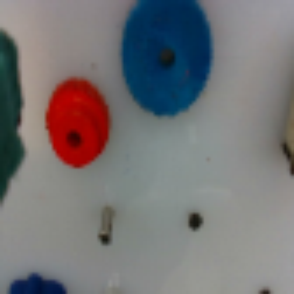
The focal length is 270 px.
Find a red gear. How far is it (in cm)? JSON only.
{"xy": [78, 120], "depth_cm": 27.2}
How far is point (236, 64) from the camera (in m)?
0.275
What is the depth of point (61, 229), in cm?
36.6
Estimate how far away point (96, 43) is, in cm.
27.8
